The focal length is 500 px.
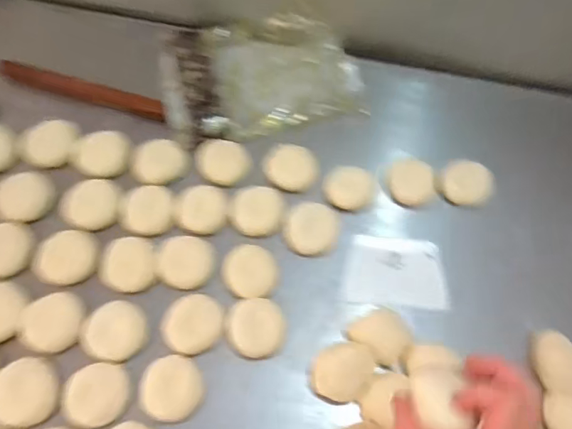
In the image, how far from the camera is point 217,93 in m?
0.753

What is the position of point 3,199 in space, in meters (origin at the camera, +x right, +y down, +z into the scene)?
(-0.368, -0.020, 0.654)

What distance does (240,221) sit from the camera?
2.141ft

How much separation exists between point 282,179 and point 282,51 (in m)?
0.227

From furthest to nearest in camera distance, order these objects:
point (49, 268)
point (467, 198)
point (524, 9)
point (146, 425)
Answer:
point (524, 9)
point (467, 198)
point (49, 268)
point (146, 425)

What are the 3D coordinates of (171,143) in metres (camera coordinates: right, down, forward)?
(-0.157, -0.098, 0.692)

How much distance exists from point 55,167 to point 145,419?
0.364 m

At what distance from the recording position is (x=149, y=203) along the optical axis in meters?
0.652

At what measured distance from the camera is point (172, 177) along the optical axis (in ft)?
2.241

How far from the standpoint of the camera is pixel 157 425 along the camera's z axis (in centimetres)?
54.6

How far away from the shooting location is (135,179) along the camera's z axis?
2.215 ft

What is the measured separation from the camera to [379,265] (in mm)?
643

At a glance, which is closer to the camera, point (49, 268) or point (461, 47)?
point (49, 268)

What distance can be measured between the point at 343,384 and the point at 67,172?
466 millimetres

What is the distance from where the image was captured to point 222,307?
0.606 m

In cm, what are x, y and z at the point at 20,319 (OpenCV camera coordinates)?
(-30.4, 12.1, 57.6)

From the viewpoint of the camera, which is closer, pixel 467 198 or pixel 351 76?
pixel 467 198

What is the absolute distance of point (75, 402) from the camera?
53.7cm

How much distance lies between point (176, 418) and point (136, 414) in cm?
4.4

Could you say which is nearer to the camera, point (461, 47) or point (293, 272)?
point (293, 272)

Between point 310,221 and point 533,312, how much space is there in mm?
330

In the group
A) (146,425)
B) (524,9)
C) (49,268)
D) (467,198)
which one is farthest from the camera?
(524,9)

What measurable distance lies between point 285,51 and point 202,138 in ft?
0.651
